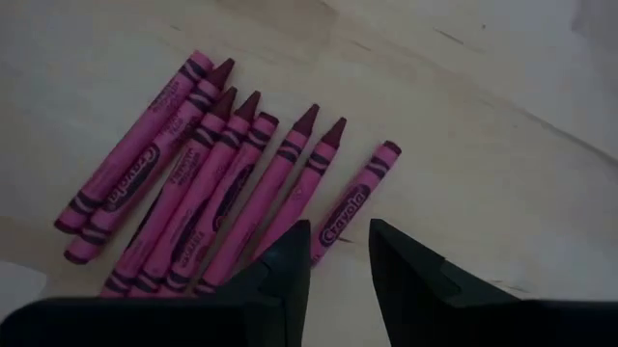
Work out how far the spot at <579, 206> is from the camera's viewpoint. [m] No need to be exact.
Maybe 0.15 metres.
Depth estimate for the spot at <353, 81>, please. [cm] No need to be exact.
13 centimetres, roughly.
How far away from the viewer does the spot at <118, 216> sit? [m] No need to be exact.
Approximately 0.11 metres.
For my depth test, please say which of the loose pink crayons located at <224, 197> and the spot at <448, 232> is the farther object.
I think the spot at <448, 232>.
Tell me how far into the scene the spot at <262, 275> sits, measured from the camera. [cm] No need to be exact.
6 centimetres or so.
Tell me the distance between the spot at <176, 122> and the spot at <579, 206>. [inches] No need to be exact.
Best guess: 7 inches.
